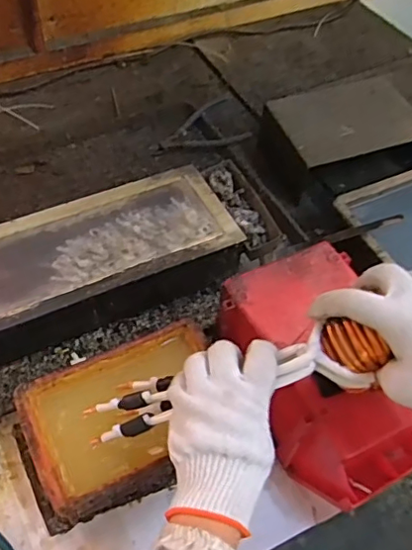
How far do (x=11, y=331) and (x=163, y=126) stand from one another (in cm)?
46.2

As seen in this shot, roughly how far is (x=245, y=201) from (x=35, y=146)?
0.35m

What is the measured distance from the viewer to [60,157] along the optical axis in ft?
2.69

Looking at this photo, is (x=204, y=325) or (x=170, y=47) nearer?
(x=204, y=325)

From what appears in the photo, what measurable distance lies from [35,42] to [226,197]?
51.3 cm

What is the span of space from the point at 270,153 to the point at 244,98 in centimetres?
18.1

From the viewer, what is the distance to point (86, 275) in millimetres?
599

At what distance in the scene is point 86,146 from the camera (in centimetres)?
83.8

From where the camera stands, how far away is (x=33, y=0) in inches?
35.21

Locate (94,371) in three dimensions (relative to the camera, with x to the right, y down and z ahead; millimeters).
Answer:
(-115, 99, 563)

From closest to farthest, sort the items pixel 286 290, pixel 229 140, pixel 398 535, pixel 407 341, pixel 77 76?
1. pixel 407 341
2. pixel 286 290
3. pixel 229 140
4. pixel 77 76
5. pixel 398 535

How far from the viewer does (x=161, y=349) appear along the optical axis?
582 millimetres

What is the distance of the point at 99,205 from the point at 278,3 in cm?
73.4

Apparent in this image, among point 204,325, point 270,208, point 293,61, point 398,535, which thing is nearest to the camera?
point 204,325

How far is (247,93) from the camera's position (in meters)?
1.00

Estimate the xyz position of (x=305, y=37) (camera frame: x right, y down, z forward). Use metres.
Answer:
(0.199, -0.480, 1.132)

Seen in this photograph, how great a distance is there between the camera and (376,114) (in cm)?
85.3

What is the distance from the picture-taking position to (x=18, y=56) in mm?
955

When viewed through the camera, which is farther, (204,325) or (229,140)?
(229,140)

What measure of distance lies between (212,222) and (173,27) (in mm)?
588

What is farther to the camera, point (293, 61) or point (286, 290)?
point (293, 61)

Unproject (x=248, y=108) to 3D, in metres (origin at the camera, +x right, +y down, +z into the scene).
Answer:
(0.073, -0.294, 0.983)

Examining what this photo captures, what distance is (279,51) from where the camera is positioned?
3.608 ft
